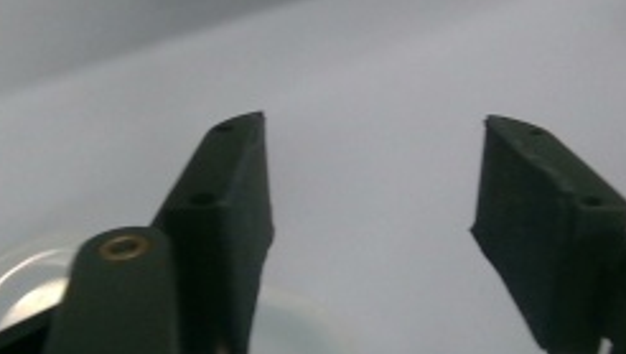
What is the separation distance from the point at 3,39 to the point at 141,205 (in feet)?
0.374

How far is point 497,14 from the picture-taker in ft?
1.123

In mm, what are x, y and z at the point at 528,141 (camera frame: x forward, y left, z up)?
(96, -38, 6)

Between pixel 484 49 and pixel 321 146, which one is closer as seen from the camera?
pixel 321 146

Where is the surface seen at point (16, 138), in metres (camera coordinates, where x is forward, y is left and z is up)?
(0.260, 0.136, 0.018)

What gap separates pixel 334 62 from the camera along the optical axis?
0.306 metres

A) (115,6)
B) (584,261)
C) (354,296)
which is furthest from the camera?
(115,6)

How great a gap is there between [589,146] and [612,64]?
0.069m

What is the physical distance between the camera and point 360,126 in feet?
0.956

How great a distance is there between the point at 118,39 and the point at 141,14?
2.0 centimetres

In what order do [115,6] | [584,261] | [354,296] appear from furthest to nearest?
[115,6]
[354,296]
[584,261]

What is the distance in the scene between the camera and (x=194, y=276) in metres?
0.083

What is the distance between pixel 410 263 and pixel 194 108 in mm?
132

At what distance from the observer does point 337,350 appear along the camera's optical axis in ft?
0.791

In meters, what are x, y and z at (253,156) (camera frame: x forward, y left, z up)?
(0.099, 0.011, 0.004)

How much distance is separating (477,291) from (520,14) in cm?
18.7

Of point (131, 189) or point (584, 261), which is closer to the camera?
point (584, 261)

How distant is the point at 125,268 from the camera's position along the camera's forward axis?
0.073 metres

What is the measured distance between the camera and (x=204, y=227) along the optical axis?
81 mm

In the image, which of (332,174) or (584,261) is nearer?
(584,261)

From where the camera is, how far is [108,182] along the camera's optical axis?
0.258 metres

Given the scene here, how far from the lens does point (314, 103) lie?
0.962 ft

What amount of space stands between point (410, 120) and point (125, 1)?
167 mm
